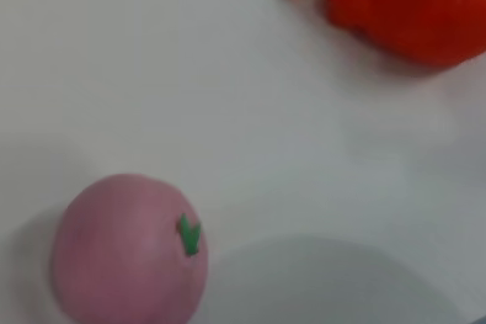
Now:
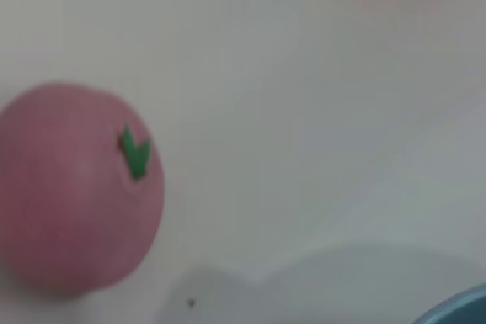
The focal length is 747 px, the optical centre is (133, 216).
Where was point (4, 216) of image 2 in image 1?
[85, 281]
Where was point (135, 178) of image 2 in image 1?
[188, 254]
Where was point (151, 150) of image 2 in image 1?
[200, 232]
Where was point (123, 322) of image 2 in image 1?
out of view
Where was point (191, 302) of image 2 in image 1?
out of view
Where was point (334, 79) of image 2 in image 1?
[347, 175]
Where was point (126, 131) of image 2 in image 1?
[182, 217]
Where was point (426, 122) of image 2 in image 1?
[424, 214]
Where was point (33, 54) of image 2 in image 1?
[100, 145]
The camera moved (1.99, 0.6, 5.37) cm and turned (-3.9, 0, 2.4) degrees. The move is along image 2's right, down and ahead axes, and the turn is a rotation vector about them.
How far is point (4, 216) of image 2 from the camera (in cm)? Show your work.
In image 1: (85, 281)
Lens distortion: small
Without the rotation = (85, 281) rotated by (3.9, 0, -2.4) degrees = (87, 232)
Parallax in x = 87 - 4 = 83 px
Pixels from centre = 87 - 133 = -46 px
Depth = (focal length * move right - pixels from centre * move ahead) / parallax = (747 * 1.99 - (-46) * 5.37) / 83 = (1486.53 - (-247.02)) / 83 = 1733.55 / 83 = 20.9 cm
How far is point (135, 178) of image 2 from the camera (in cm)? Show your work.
In image 1: (188, 254)
Lens distortion: small
Without the rotation = (188, 254) rotated by (3.9, 0, -2.4) degrees = (188, 201)
Parallax in x = 188 - 135 = 53 px
Pixels from centre = 188 - 133 = 55 px
Depth = (focal length * move right - pixels from centre * move ahead) / parallax = (747 * 1.99 - 55 * 5.37) / 53 = (1486.53 - 295.35) / 53 = 1191.18 / 53 = 22.5 cm
